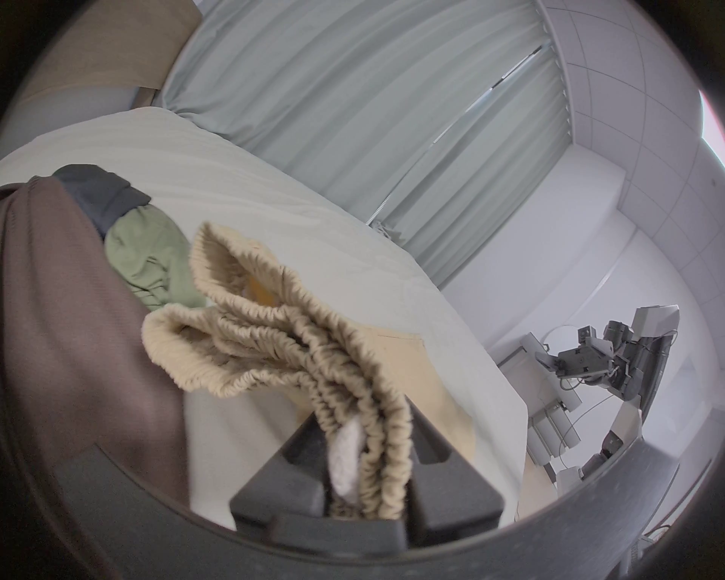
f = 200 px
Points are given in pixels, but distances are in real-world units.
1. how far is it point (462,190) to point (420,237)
Roughly 1.8 ft
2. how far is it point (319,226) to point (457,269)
Roughly 6.5 ft
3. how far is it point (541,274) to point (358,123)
Roughly 7.3 ft
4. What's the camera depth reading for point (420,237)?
Roughly 5.4 ft
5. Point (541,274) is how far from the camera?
Roughly 5.4 ft
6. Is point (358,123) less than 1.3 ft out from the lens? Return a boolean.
False
